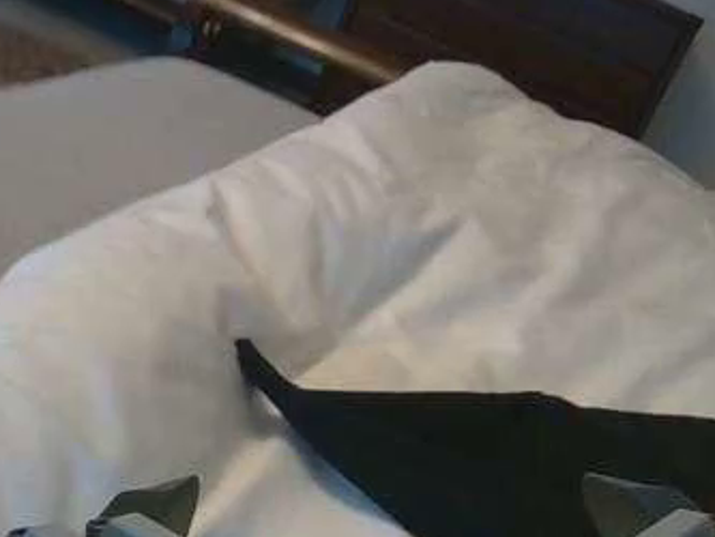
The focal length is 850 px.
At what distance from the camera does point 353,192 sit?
644 millimetres

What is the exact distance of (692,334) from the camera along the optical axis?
720 mm

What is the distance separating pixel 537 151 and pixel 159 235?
83.6 centimetres

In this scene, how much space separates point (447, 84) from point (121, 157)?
1.663 feet

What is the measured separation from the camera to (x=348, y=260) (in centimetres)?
58.1

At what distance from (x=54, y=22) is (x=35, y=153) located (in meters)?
2.36

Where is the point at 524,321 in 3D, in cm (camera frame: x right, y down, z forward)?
(12.4, 3.9, 62.7)

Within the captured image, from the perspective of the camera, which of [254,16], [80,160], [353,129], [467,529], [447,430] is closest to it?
[467,529]

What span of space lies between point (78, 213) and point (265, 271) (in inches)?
18.42

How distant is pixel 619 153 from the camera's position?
1333 mm

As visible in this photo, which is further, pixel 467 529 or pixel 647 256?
pixel 647 256

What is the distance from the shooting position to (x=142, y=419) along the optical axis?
0.32 metres

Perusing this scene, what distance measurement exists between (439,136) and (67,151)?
0.45 meters

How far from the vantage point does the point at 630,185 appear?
1134mm

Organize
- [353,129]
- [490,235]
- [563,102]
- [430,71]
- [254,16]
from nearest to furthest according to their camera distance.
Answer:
[490,235]
[353,129]
[430,71]
[254,16]
[563,102]

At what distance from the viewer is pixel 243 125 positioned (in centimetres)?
139.4

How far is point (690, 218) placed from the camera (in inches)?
43.83

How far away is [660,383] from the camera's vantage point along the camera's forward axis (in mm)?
614

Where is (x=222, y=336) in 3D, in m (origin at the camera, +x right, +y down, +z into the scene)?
(-0.065, 0.033, 0.408)

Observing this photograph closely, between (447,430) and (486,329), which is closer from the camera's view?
(447,430)

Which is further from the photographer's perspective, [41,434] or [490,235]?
[490,235]

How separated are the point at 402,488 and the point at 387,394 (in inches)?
2.58

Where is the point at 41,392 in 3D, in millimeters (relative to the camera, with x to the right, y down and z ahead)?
(-111, 43, 294)
